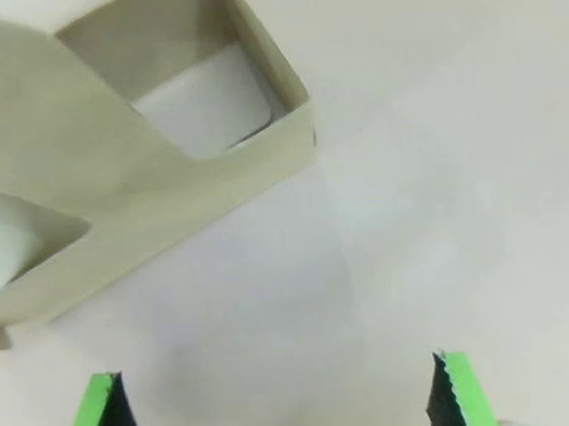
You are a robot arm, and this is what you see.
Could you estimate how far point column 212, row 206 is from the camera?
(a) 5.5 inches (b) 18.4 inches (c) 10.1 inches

c

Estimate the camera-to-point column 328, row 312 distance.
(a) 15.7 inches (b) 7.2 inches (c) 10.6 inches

c

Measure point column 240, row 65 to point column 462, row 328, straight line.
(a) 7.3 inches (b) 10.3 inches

a

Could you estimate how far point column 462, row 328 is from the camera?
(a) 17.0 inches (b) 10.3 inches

b

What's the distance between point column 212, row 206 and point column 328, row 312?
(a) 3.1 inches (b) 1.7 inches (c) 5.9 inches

a

